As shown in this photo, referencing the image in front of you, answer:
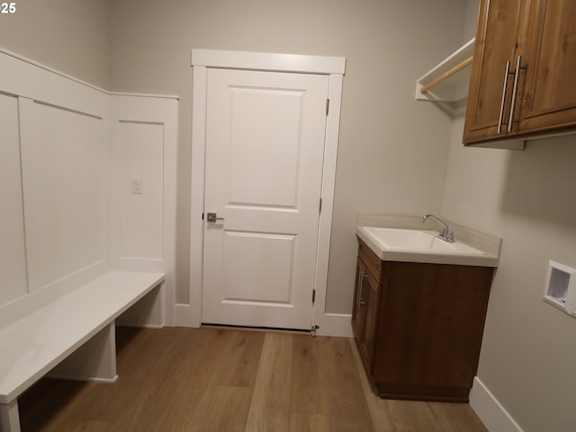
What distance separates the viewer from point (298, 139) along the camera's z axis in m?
2.26

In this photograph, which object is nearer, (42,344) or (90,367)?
(42,344)

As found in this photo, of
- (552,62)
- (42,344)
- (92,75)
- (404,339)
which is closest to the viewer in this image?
(552,62)

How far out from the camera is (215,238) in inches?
94.2

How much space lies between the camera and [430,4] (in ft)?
6.89

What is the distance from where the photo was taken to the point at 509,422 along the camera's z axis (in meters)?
1.43

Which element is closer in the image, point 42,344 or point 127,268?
point 42,344

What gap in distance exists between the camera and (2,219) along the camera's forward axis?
1.49 m

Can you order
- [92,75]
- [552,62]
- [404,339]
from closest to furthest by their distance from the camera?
[552,62]
[404,339]
[92,75]

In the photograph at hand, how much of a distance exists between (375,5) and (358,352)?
2.53 m

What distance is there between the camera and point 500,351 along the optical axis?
154cm

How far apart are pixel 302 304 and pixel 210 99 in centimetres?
175

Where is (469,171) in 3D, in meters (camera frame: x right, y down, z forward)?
(1.20, -0.29, 1.94)

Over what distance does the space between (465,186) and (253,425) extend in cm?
192

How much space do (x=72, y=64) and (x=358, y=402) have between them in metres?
2.71

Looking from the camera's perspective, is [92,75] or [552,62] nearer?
[552,62]

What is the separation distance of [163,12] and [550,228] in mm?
2704

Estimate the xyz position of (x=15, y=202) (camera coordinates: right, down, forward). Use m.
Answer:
(-1.39, -0.07, 1.55)

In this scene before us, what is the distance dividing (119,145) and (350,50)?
1873 mm

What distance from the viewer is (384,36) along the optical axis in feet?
7.05

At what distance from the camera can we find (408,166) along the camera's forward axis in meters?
2.26

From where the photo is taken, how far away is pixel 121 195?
2.36m

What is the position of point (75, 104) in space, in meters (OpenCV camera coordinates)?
(-1.35, -0.71, 1.92)
